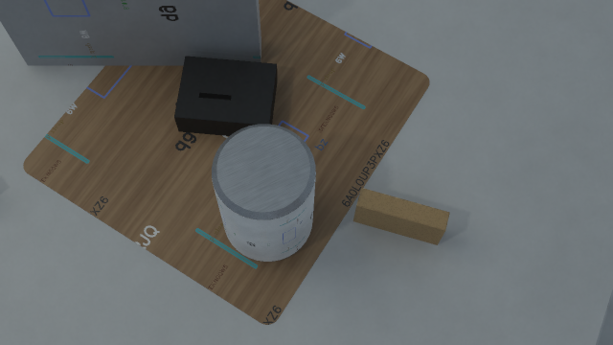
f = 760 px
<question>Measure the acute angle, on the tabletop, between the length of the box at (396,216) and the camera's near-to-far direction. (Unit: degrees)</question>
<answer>75°.</answer>
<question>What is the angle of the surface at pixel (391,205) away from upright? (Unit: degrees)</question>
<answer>90°.</answer>
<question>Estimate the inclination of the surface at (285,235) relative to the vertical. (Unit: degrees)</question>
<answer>0°.</answer>
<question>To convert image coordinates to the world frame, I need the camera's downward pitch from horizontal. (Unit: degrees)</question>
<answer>67°.</answer>
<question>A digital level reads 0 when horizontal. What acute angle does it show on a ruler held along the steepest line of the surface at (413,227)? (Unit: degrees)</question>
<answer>90°.</answer>
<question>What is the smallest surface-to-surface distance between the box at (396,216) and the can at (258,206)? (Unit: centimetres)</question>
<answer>3.4 cm.</answer>
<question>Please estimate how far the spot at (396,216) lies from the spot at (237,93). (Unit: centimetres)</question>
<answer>17.4 cm.</answer>
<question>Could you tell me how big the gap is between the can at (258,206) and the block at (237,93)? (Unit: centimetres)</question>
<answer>3.8 cm.</answer>
